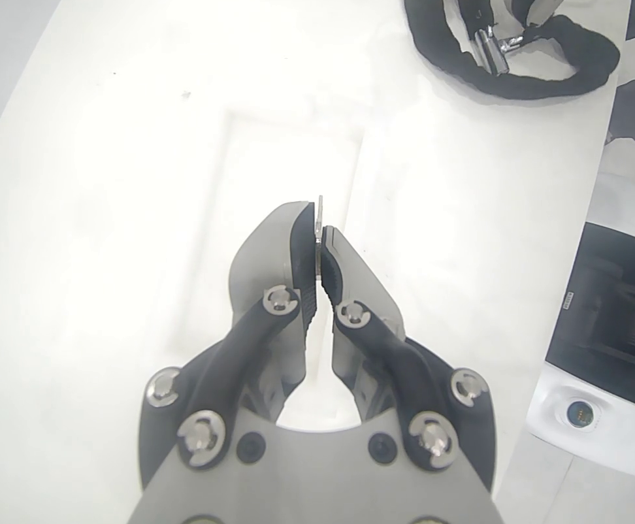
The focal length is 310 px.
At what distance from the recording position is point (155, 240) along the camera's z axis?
0.296m

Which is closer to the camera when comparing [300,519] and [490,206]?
[300,519]

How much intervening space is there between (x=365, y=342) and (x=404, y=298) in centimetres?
22.3

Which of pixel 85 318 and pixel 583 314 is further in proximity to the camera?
pixel 583 314

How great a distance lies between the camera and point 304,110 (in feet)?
0.967

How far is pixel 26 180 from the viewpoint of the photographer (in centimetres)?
29.6

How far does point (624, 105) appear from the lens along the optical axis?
61.0 centimetres

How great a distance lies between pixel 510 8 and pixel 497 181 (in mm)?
173

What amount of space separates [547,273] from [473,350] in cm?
10.4

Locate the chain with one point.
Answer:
(438, 40)

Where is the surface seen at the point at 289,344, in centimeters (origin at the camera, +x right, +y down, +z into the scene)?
(-0.8, 2.4, 9.2)

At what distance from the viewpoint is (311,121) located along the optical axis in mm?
295

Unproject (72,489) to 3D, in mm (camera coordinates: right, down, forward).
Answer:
(-235, 218, 299)

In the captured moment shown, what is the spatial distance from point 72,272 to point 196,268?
0.123m

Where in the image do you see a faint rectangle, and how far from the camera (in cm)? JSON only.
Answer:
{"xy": [289, 148], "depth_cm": 29.4}

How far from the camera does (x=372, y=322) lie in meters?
0.091

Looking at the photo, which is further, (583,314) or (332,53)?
(583,314)

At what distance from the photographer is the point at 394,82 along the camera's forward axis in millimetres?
295

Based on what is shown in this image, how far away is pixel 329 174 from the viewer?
0.966ft

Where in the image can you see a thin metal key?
(319, 227)
